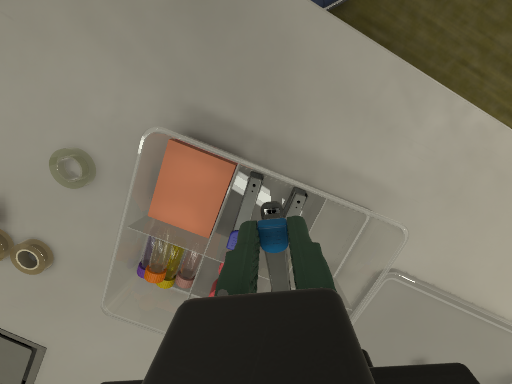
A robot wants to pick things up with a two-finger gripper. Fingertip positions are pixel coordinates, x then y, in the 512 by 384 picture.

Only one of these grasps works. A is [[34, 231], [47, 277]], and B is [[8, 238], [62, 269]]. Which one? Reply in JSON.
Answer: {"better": "A", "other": "blocked"}

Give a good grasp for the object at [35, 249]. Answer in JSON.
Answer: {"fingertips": [[21, 238], [49, 269]]}

